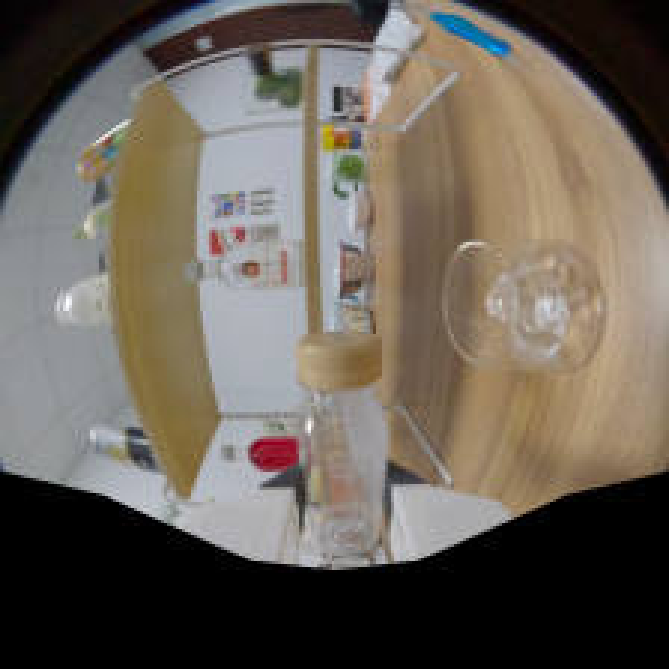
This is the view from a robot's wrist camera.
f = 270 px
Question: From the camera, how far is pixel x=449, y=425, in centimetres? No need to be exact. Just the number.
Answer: 28

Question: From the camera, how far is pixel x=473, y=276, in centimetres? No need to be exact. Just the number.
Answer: 14

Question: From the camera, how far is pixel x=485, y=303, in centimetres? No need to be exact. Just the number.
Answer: 15

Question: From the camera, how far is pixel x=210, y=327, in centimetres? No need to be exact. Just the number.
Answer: 201

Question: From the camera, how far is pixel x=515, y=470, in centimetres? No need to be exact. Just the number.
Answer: 15

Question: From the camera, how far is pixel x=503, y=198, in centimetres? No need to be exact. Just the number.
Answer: 16

